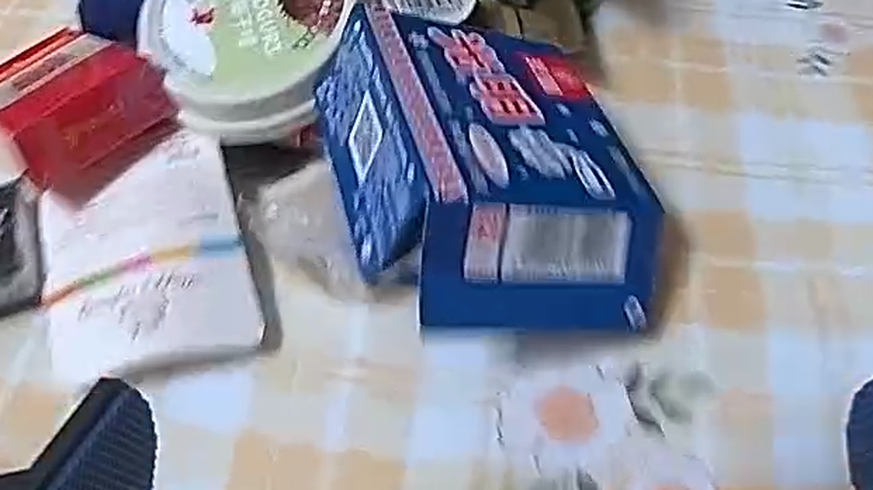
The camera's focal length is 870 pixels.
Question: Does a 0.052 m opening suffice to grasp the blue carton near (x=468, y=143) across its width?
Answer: No

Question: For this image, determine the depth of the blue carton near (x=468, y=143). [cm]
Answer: 23.5

